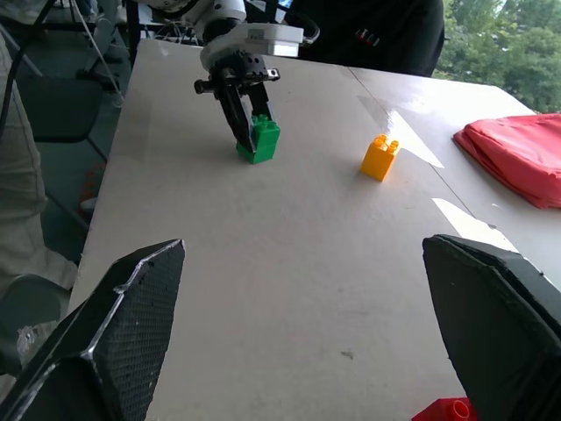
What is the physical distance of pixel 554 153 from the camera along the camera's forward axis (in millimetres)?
471

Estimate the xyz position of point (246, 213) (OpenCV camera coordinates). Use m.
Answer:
(-0.027, 0.003, 0.320)

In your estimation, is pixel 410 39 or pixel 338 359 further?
pixel 410 39

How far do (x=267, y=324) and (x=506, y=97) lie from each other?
79.7cm

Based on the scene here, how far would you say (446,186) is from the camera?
1.399 ft

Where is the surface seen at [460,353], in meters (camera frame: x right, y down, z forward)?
(0.042, 0.033, 0.078)

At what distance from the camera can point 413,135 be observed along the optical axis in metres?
0.520

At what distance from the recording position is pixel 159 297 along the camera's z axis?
82 millimetres

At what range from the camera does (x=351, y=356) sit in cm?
23.2

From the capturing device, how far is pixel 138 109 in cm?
42.1

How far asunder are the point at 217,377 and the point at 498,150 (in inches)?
18.38

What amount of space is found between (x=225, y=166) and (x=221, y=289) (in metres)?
0.157

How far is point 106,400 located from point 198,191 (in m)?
0.279

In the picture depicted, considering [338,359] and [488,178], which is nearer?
[338,359]

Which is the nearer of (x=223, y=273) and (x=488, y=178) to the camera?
(x=223, y=273)

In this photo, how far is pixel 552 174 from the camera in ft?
1.353

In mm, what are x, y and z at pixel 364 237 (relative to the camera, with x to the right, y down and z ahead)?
(83, 26, 326)

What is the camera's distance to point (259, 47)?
1.058 feet

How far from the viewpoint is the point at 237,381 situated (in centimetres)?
20.7

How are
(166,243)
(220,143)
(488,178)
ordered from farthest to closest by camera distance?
(488,178) > (220,143) > (166,243)

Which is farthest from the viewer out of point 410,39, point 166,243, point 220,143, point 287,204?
point 410,39

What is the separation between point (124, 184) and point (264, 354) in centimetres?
20.1
